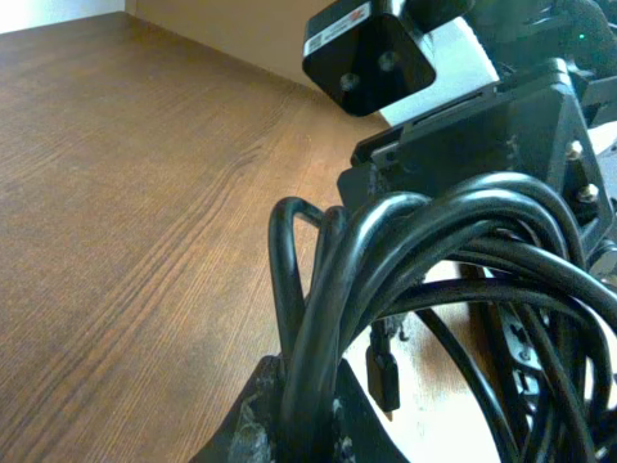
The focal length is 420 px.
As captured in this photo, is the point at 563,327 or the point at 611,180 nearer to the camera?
the point at 563,327

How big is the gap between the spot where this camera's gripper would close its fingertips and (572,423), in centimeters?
7.8

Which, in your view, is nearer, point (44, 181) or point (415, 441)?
point (415, 441)

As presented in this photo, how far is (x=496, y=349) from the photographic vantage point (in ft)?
1.38

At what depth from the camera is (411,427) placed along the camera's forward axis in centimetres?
32.8

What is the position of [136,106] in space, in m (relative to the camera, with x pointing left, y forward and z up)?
(0.240, 0.584, 0.175)

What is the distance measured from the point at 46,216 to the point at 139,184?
10.2 cm

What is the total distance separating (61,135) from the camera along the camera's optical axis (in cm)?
46.9

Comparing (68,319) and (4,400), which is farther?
(68,319)

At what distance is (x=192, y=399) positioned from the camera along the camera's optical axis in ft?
0.94

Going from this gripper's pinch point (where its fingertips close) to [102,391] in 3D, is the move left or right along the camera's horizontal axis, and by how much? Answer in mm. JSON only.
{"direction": "left", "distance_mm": 133}

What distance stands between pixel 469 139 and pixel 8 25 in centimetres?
73.8

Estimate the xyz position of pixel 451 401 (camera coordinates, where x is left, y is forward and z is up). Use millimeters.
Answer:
(-126, 362, -149)

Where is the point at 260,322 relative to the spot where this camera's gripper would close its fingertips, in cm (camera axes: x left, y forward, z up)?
(4.1, 26.3, -4.4)

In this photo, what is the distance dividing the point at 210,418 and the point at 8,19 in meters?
0.68

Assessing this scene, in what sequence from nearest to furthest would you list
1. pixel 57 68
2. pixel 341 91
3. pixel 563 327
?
pixel 563 327 → pixel 341 91 → pixel 57 68

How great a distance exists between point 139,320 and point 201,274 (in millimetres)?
73

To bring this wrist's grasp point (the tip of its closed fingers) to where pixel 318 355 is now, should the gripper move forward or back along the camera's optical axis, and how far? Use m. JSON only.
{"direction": "back", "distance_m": 0.024}

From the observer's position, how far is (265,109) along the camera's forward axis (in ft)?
2.41

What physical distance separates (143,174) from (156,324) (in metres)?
0.21

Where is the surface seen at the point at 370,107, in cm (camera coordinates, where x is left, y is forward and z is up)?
(-2.7, 18.1, 5.4)

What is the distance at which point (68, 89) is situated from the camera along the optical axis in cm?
55.4

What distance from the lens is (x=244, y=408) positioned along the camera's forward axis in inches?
2.73

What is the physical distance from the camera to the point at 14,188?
38.1 centimetres

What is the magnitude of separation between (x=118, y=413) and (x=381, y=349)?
0.20 m

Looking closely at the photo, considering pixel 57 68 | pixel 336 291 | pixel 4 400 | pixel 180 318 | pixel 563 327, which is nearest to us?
pixel 336 291

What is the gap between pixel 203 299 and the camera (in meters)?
0.36
